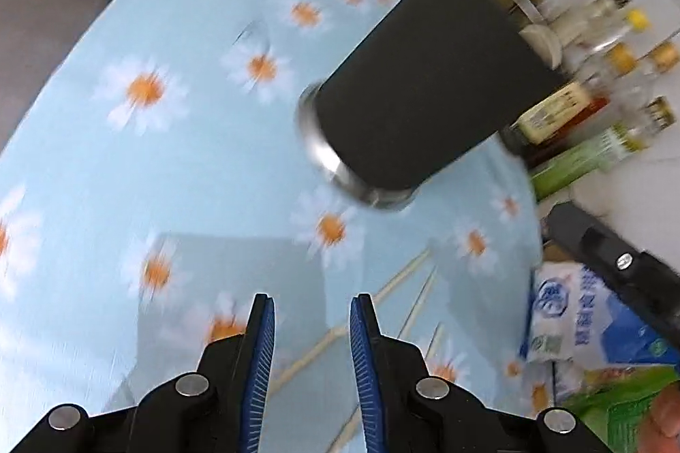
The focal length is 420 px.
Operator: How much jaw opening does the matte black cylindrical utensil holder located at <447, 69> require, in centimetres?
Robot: Just about 9.8 centimetres.
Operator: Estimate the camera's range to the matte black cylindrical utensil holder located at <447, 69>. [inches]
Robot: Somewhere near 8.4 inches.
